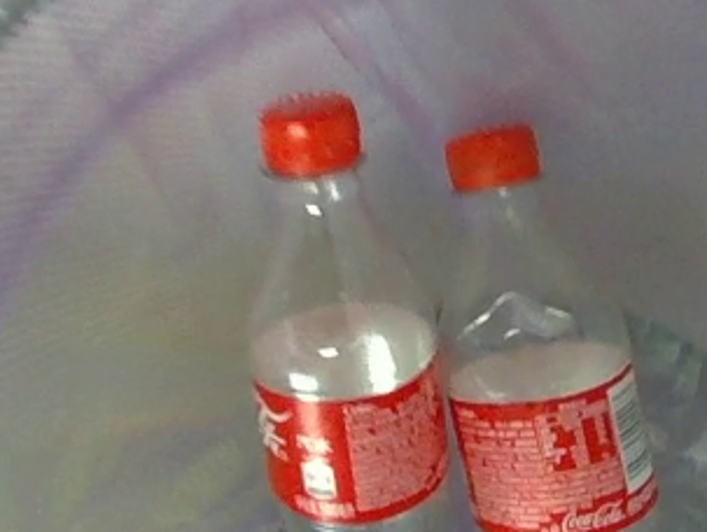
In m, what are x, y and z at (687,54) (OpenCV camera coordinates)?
(0.091, -0.058, 0.246)

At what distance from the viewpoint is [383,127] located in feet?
0.97

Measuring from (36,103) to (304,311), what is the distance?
10.9cm

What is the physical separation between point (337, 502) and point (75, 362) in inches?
3.59

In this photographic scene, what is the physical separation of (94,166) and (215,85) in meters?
0.04

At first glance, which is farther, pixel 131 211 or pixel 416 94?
pixel 416 94

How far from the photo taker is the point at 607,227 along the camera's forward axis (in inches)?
13.40

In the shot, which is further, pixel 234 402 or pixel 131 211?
pixel 234 402

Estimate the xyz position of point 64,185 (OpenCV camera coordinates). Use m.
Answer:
(-0.076, -0.021, 0.235)

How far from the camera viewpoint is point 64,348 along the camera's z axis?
0.837 ft

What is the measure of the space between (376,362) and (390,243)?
0.140 ft

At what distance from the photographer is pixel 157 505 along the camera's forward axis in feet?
0.99

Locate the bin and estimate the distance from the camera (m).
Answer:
(38, 290), 0.241 m

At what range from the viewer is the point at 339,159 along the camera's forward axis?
270 mm

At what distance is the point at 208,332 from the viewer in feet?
1.04

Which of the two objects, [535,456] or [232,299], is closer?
[535,456]

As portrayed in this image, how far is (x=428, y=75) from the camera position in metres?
0.28

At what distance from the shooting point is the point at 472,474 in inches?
12.05
